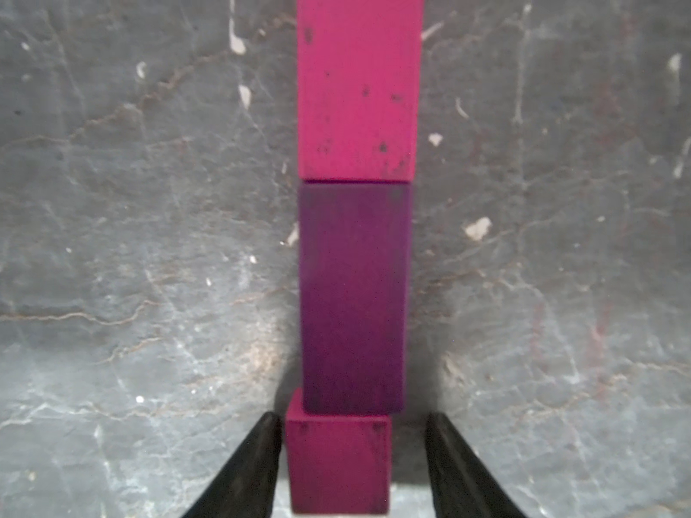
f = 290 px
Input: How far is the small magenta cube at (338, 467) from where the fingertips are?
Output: 1.4 centimetres.
